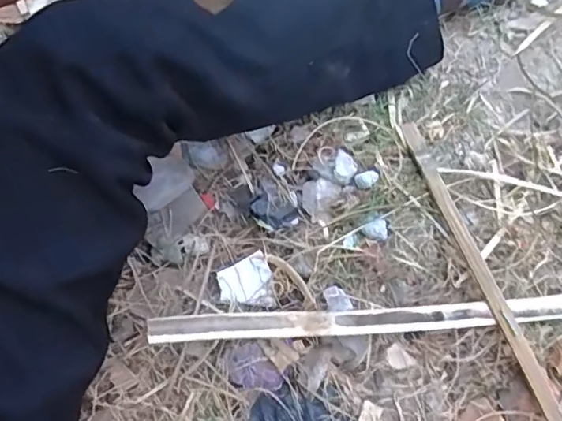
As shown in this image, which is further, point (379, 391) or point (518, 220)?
point (518, 220)

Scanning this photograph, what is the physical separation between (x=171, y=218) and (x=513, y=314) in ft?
1.043

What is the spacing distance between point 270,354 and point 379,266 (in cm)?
12.6

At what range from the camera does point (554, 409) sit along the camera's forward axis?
0.391 m

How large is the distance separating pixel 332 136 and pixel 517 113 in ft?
0.635

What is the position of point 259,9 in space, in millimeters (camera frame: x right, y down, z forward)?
(-18, -167, 418)

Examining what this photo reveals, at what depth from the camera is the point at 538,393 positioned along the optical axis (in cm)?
39.9

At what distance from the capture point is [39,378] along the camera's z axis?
33.1 cm

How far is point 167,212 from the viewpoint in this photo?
49.4cm

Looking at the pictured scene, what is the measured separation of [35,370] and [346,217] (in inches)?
10.98

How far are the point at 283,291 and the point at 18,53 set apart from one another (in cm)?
28.2

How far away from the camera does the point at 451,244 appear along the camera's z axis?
465 mm

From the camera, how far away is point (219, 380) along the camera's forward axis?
1.444 feet

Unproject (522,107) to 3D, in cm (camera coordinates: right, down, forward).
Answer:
(24.5, -10.5, 51.5)

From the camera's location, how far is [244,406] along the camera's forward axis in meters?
0.429

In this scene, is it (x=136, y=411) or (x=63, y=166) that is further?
(x=136, y=411)

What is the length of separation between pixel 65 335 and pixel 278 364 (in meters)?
0.177

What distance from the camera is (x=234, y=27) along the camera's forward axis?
405 mm

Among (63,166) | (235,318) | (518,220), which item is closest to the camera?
(63,166)

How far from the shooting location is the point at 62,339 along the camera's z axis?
34.4cm

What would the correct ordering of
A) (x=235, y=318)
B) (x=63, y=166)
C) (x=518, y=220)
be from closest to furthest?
(x=63, y=166) < (x=235, y=318) < (x=518, y=220)

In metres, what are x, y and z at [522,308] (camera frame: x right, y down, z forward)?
(0.202, 0.082, 0.425)

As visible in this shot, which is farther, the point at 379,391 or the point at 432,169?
the point at 432,169
